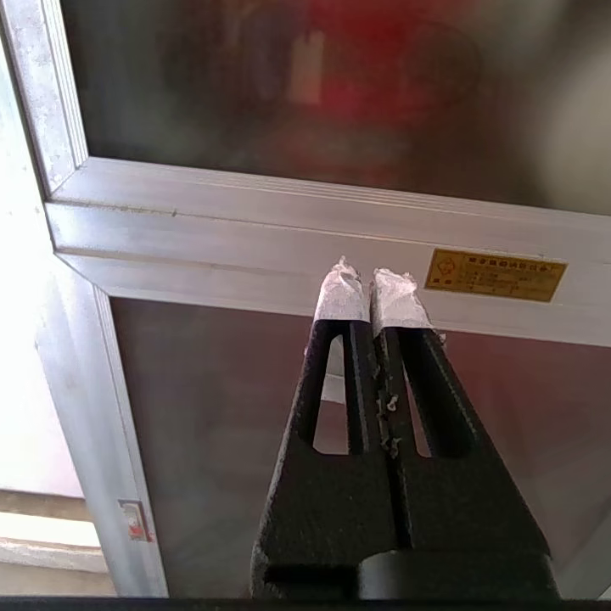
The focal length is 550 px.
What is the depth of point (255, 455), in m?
0.522
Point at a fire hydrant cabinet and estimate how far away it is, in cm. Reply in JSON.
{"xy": [63, 357], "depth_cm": 45.0}
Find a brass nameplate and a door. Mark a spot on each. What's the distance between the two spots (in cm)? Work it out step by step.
Brass nameplate: pixel (496, 275), depth ≈ 37.1 cm
Door: pixel (369, 93), depth ≈ 31.5 cm
Difference across the image ≈ 13.7 cm
Depth difference = 37.1 − 31.5 = 5.6 cm
Straight-line distance = √(difference across the image² + depth difference²) = √(13.7² + 5.6²) = 14.8 cm
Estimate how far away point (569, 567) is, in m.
0.641
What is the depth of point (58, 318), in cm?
42.2
